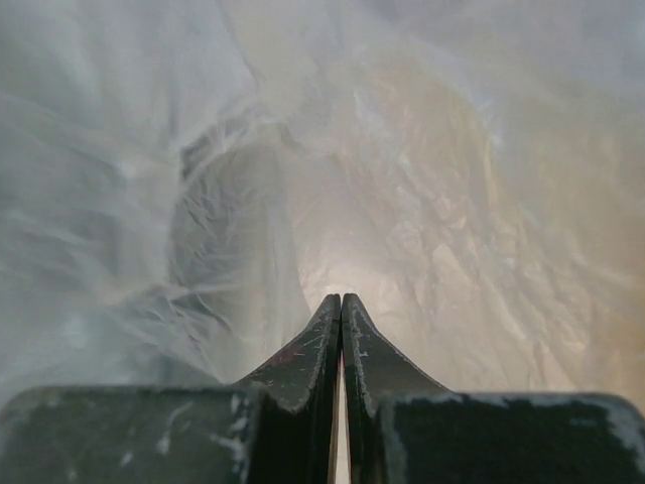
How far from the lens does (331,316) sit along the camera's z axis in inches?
4.86

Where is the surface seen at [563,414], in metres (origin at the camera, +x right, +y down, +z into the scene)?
(0.018, 0.013, 0.032)

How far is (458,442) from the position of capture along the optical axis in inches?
1.21

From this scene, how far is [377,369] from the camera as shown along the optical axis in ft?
0.28

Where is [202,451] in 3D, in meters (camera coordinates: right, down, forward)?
(-0.009, 0.015, 0.032)

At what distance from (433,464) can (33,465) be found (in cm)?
2.8

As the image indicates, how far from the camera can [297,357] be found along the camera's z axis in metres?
0.09

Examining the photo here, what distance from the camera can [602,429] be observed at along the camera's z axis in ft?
0.10

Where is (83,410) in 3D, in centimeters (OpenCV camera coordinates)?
(-1.8, 1.3, 3.4)

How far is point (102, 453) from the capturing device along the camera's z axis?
0.03 metres

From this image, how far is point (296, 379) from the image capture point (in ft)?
0.27

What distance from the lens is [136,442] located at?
0.03 meters

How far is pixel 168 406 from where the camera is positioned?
0.113 ft
